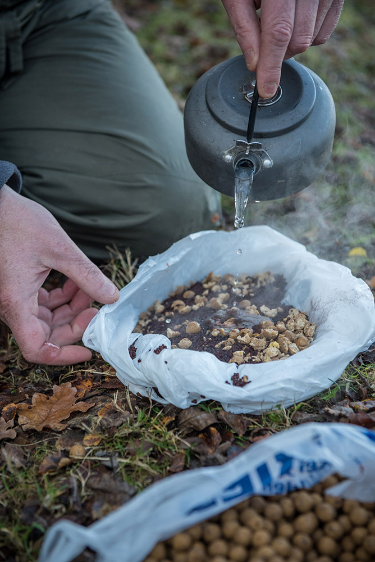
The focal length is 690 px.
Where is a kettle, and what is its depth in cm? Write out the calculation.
Pixel: (272, 135)
Opposite edges: (184, 122), (333, 135)
Apparent span = √((333 - 184)² + (135 - 122)²) = 150 px
Actual span ≈ 15.2 cm
Distance from the camera = focal length · actual span / apparent span = 690 · 15.2 / 150 = 69.9 cm
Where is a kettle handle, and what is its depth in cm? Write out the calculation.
Pixel: (252, 114)
Opposite edges: (248, 142), (256, 82)
Apparent span = √((256 - 248)² + (142 - 82)²) = 61 px
Actual span ≈ 5.9 cm
Distance from the camera = focal length · actual span / apparent span = 690 · 5.9 / 61 = 66.7 cm
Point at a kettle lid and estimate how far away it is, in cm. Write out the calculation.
Pixel: (269, 111)
Opposite edges: (205, 94), (314, 102)
Apparent span = √((314 - 205)² + (102 - 94)²) = 109 px
Actual span ≈ 11.1 cm
Distance from the camera = focal length · actual span / apparent span = 690 · 11.1 / 109 = 70.3 cm
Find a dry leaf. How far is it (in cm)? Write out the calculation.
Pixel: (50, 408)
Opposite edges: (18, 421), (92, 403)
Apparent span = √((92 - 18)² + (421 - 403)²) = 76 px
Actual span ≈ 7.8 cm
Distance from the camera = focal length · actual span / apparent span = 690 · 7.8 / 76 = 70.8 cm
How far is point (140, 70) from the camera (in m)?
0.975
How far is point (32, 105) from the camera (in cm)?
90.8
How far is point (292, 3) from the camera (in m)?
0.620
